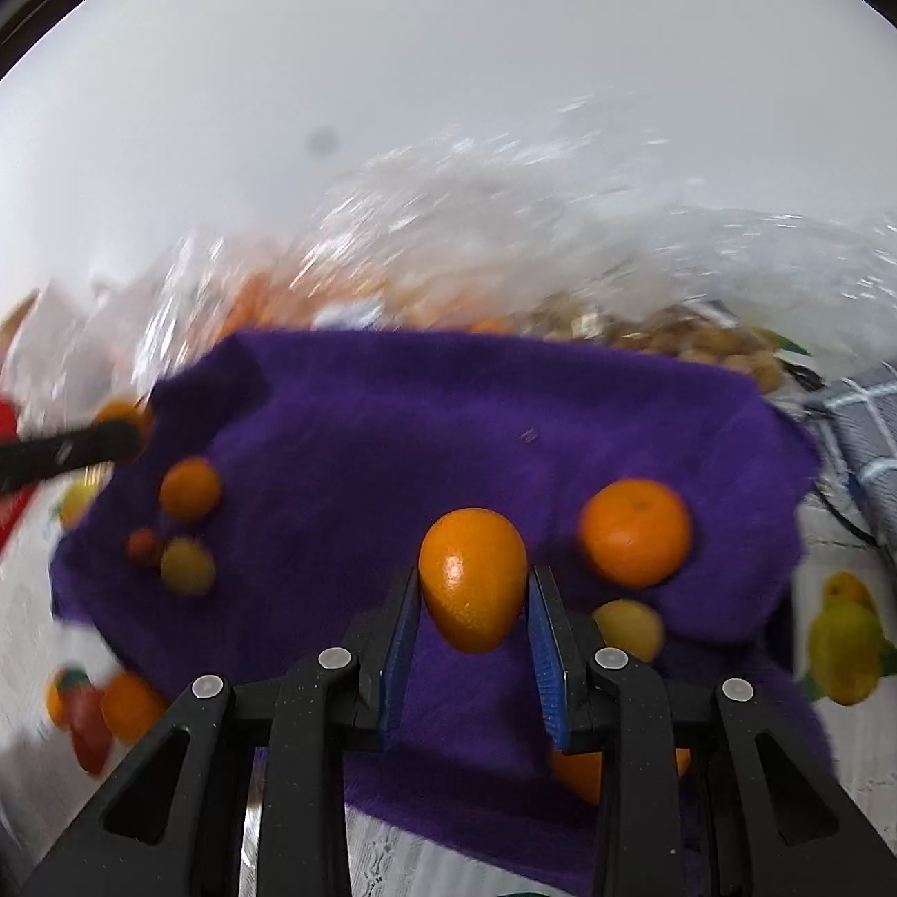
In the real world, the longest dimension of the orange near (473, 568) is about 1.6 inches.
When the orange near (473, 568) and the purple cloth are compared by camera distance, the farther is the purple cloth.
Width-wise, the orange near (473, 568) comes in at 1.1 inches.
The yellowish fruit near (627, 624) lies at a distance from the purple cloth near (339, 444) of about 6.5 inches.
